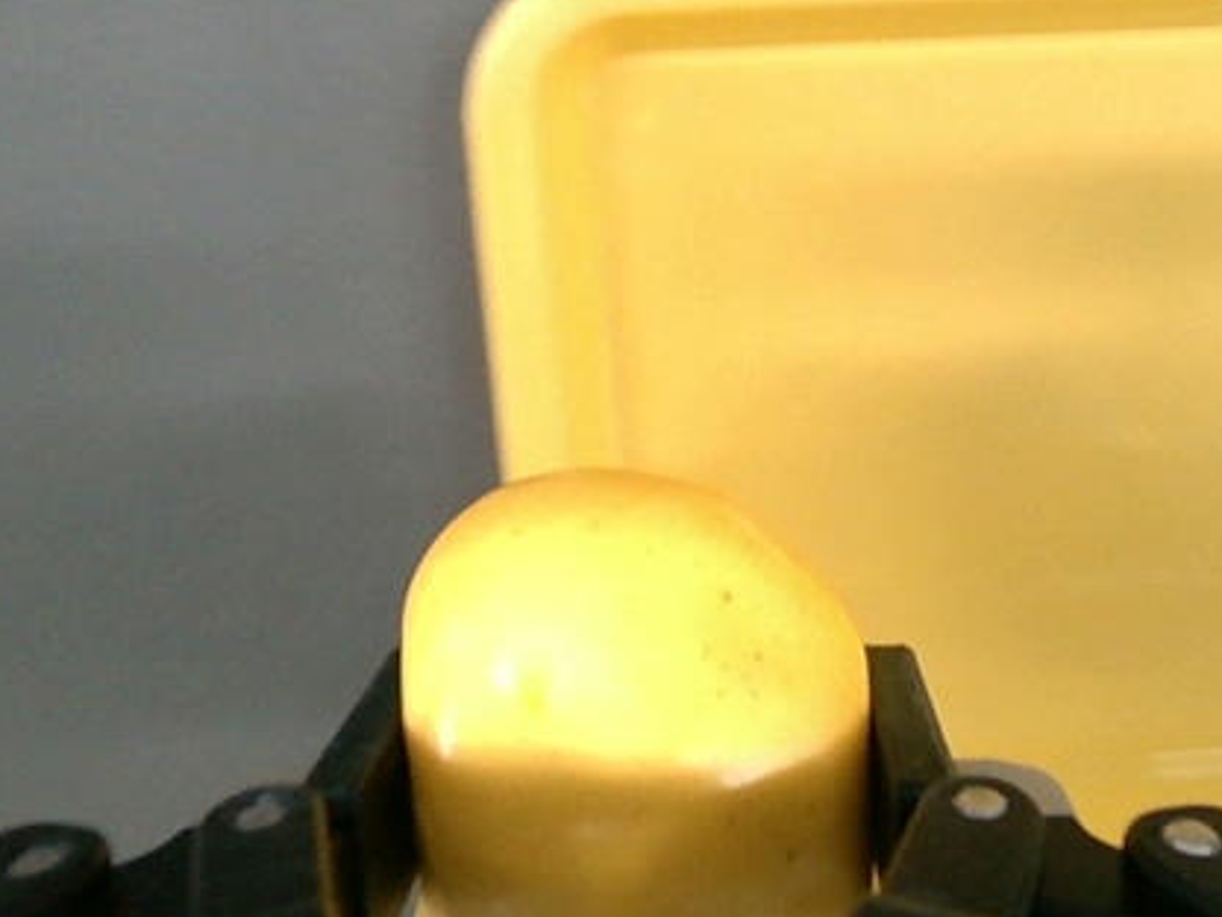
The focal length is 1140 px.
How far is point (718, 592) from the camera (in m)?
0.14
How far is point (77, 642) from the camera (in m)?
0.32
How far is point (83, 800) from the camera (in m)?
0.34
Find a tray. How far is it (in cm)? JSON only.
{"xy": [1188, 339], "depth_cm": 30.7}
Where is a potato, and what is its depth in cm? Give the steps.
Position in the image: (633, 692)
Opposite edges: (406, 742), (868, 742)
Apparent size = 868 - 406 = 462 px
Real size ≈ 5.5 cm
Distance = focal length × real size / apparent size = 1140 × 5.5 / 462 = 13.6 cm
